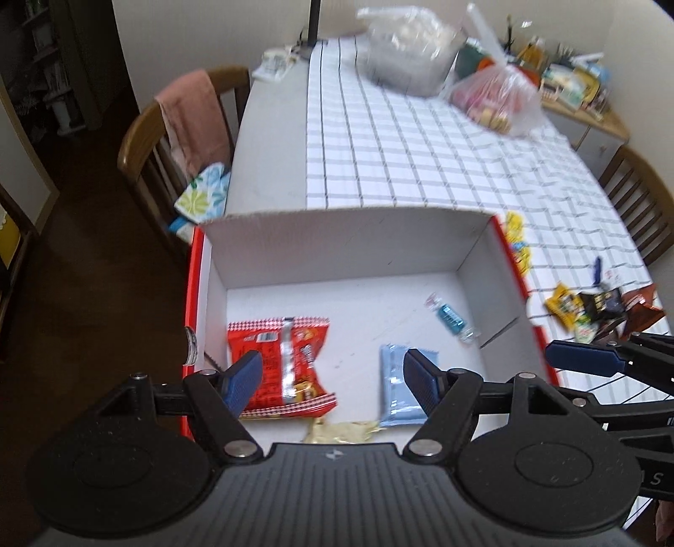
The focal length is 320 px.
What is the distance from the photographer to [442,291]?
1.133 feet

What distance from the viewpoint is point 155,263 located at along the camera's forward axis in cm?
115.5

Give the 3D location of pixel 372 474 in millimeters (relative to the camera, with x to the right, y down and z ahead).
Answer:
(8, 38, 52)

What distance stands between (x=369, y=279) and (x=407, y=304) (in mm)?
50

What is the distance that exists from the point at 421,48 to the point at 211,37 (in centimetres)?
64.1

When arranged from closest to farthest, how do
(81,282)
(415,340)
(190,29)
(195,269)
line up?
(195,269) → (415,340) → (190,29) → (81,282)

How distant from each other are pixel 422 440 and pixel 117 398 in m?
0.09

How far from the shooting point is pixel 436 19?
490 millimetres

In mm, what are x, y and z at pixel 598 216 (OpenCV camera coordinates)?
(539, -130, 461)

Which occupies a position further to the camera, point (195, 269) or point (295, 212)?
point (295, 212)

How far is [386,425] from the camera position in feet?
0.82

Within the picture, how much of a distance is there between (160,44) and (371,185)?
34.83 inches

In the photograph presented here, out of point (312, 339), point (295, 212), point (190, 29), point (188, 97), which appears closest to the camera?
point (295, 212)

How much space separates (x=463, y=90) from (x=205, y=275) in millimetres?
630

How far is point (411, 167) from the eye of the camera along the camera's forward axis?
459 mm

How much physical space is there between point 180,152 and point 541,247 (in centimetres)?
74.3

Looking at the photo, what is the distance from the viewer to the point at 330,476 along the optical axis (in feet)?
0.17

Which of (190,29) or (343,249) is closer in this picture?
(343,249)

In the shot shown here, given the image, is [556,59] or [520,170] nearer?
[520,170]

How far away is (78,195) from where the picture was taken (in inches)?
53.55

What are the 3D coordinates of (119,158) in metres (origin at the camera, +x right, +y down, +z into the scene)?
(-0.376, -0.214, 0.431)

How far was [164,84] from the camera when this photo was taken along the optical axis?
31.33 inches

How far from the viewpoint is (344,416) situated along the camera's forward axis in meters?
0.27
